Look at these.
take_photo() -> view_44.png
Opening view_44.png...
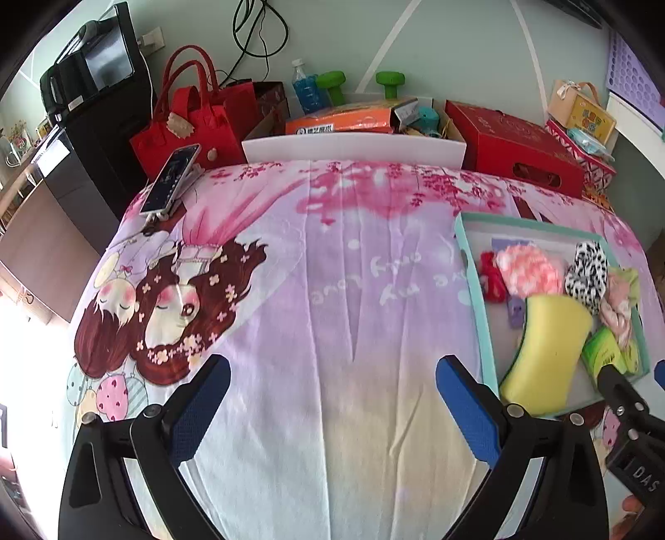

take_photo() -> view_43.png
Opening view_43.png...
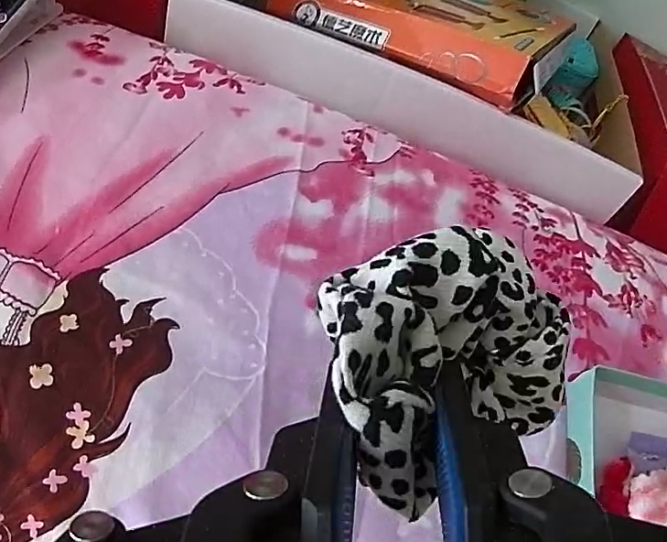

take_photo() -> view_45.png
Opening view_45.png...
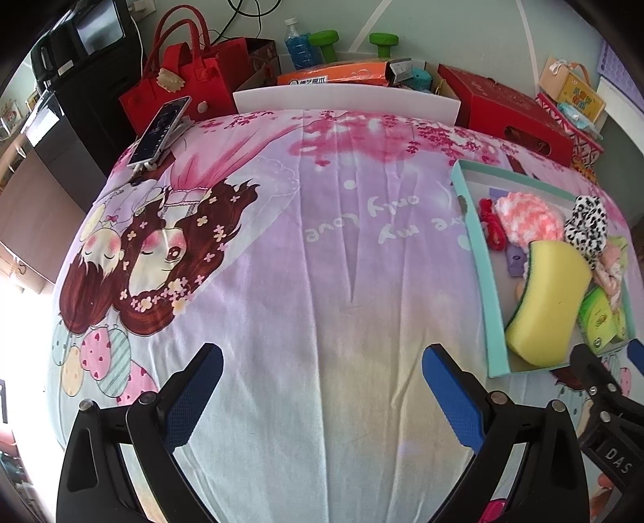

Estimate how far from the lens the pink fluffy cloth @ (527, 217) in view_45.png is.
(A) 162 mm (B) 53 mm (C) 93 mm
(A) 162 mm
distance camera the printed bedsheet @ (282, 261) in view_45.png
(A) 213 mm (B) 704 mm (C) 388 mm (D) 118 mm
(A) 213 mm
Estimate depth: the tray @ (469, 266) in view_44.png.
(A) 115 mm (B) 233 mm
(B) 233 mm
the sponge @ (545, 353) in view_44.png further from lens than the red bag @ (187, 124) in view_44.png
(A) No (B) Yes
(A) No
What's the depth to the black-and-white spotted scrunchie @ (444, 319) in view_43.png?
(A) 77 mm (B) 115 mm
(B) 115 mm
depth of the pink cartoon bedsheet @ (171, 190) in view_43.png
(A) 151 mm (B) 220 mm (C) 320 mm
(C) 320 mm
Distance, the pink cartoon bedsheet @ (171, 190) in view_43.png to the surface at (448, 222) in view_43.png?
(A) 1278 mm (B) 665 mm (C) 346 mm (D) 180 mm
(D) 180 mm
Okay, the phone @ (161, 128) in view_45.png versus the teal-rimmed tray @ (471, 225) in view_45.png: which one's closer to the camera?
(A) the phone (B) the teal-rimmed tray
(B) the teal-rimmed tray
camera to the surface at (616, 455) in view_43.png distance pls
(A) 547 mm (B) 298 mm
(B) 298 mm
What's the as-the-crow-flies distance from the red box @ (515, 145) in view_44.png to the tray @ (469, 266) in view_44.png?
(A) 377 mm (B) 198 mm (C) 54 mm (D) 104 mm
(A) 377 mm
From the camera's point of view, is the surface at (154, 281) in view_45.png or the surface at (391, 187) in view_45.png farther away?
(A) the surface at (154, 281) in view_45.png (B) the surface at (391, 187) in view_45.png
(B) the surface at (391, 187) in view_45.png
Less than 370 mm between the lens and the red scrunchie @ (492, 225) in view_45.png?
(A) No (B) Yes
(B) Yes
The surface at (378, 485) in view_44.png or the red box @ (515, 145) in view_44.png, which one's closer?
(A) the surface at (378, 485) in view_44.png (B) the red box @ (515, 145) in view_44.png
(A) the surface at (378, 485) in view_44.png
